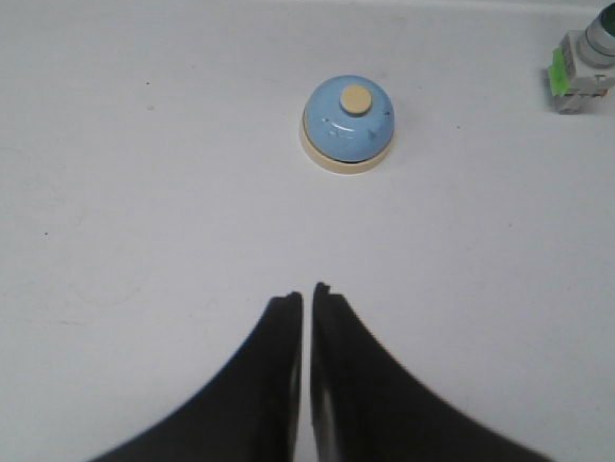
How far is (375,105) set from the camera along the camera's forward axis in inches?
12.75

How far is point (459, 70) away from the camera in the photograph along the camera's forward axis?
0.38 metres

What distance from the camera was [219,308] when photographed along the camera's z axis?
0.31m

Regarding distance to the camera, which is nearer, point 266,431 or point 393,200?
point 266,431

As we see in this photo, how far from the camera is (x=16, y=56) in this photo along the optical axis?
0.35m

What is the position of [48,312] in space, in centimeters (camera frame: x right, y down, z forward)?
(-14.8, 4.6, 30.3)

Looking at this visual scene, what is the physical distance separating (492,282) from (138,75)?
0.27 m

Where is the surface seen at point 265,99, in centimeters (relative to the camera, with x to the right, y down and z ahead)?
(-2.9, -9.1, 36.1)

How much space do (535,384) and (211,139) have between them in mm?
251

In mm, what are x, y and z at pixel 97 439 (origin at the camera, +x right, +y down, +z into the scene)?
(-111, 110, 284)

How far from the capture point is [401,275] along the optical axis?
32.7cm

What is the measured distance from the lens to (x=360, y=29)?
15.23 inches

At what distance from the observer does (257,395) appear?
0.246 ft

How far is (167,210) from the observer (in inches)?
12.91

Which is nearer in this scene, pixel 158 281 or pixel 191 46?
pixel 158 281

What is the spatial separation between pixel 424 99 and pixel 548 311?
0.534 feet

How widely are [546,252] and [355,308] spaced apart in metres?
0.13

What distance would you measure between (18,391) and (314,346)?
248 millimetres

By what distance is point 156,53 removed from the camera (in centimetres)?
36.4

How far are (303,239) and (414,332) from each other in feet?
0.29

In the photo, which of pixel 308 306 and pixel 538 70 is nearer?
pixel 308 306

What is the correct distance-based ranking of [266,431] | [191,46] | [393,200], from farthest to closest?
[191,46], [393,200], [266,431]

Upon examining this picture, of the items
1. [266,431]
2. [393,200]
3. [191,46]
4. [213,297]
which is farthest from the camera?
[191,46]
